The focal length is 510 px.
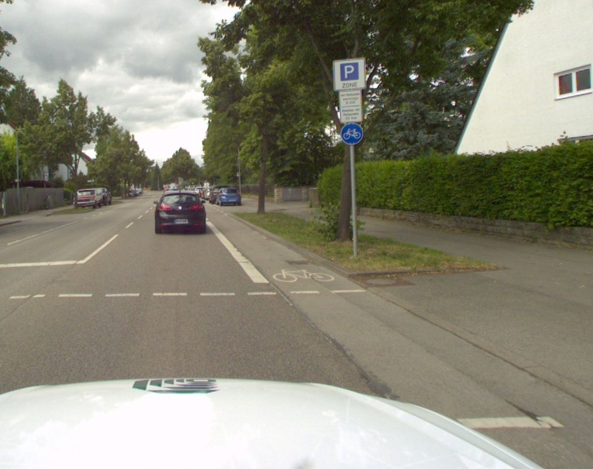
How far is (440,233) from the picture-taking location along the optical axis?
49.4ft

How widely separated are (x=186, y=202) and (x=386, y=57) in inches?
289

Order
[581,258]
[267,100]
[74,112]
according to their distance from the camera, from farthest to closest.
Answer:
[74,112]
[267,100]
[581,258]

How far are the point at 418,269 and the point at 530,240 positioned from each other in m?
4.52

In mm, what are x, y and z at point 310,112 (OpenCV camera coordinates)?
(472, -5700, 24717)

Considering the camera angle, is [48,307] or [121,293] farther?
[121,293]

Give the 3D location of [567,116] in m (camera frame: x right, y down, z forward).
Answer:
(10.67, -4.93, 24.15)

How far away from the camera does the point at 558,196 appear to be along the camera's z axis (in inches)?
463

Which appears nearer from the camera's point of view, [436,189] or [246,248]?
[246,248]

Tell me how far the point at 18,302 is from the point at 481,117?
2648cm

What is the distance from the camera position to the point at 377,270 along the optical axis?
911 cm

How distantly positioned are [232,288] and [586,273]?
5258 mm

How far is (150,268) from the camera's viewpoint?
9356 millimetres

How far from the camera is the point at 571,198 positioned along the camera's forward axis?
11269mm

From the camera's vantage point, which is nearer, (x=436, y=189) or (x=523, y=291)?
(x=523, y=291)

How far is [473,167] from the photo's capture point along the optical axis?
48.0 ft

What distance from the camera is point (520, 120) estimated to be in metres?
26.3

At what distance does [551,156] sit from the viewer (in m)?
11.9

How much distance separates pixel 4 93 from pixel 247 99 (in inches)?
477

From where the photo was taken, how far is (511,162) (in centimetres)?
1324

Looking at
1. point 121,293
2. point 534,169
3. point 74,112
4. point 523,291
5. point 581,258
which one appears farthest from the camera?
point 74,112

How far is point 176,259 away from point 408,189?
9629 mm

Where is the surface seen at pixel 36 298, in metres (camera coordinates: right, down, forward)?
(-3.63, 0.92, 6.62)
